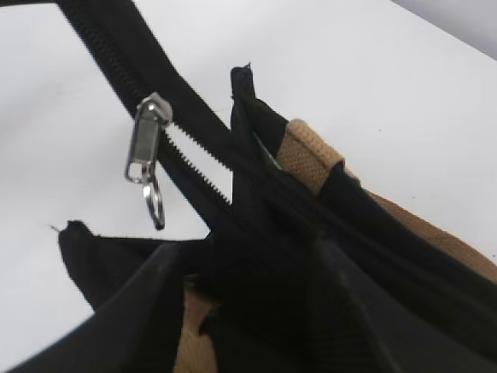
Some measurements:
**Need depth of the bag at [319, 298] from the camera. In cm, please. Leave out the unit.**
10.4

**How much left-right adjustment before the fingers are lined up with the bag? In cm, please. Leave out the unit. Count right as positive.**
1.8

